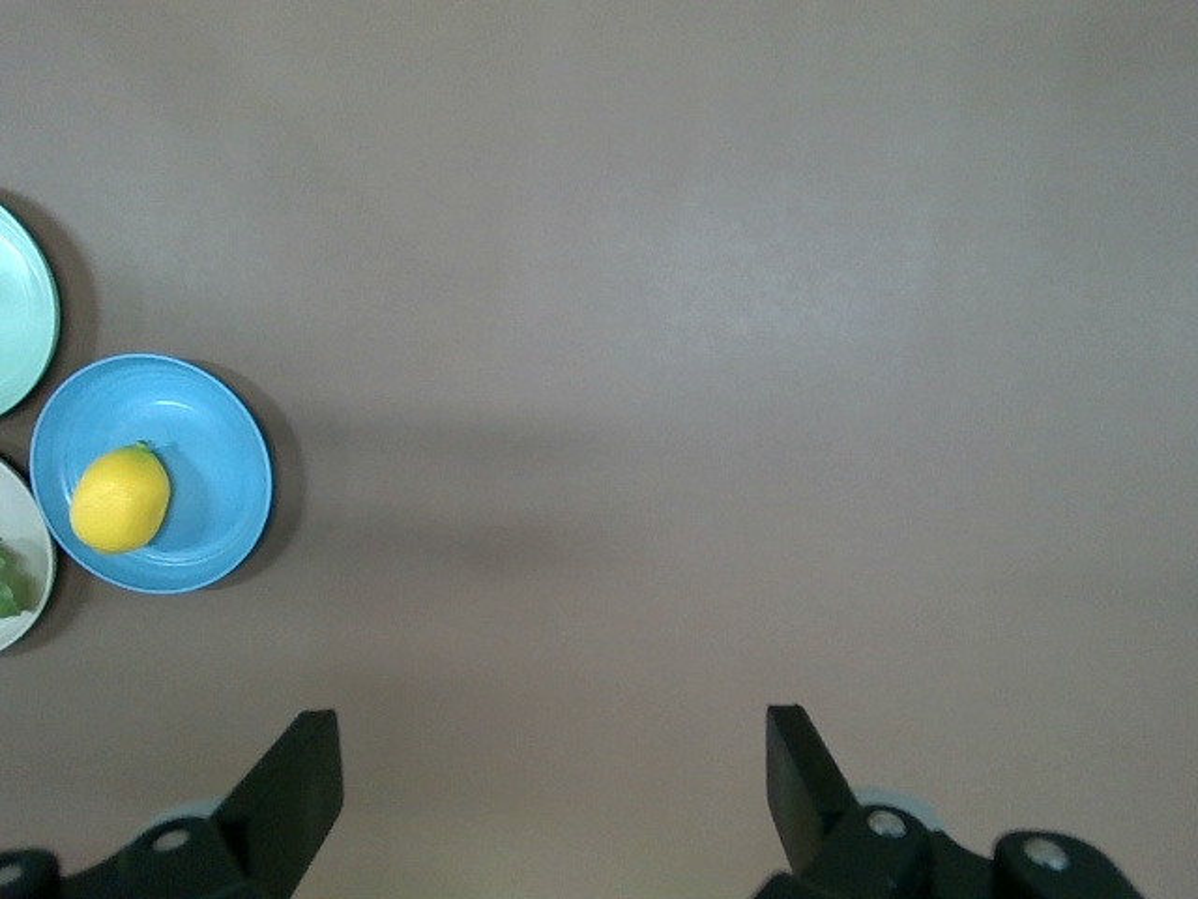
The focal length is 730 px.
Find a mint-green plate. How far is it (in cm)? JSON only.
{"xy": [27, 281], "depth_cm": 56.5}
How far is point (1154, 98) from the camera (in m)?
0.538
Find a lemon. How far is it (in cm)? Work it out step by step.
Location: (122, 495)
Edge pixels: (104, 455), (135, 547)
Span in pixels = sqrt((135 - 104)**2 + (547 - 455)**2) = 97 px
Actual span ~ 7.5 cm
Depth = focal length * actual span / span in pixels = 730 * 7.5 / 97 = 56.4 cm
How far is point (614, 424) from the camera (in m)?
0.587
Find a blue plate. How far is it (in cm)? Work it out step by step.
Location: (122, 401)
Edge pixels: (30, 473), (270, 473)
Span in pixels = 270 - 30 = 240 px
Actual span ~ 19.3 cm
Depth = focal length * actual span / span in pixels = 730 * 19.3 / 240 = 58.7 cm
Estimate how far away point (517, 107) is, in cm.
55.2
